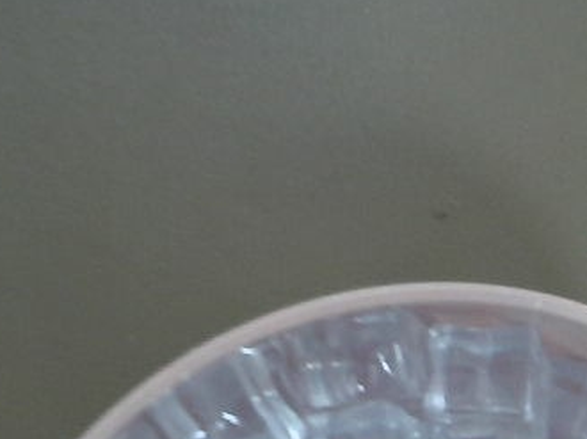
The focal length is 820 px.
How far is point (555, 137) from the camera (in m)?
0.266
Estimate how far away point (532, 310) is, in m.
0.183
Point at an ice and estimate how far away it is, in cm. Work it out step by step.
Location: (488, 354)
Edges: (427, 388), (548, 388)
Apparent size = 548 - 427 = 121 px
Actual size ≈ 2.8 cm
Distance = focal length × actual size / apparent size = 820 × 2.8 / 121 = 19.0 cm
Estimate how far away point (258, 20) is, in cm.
25.9
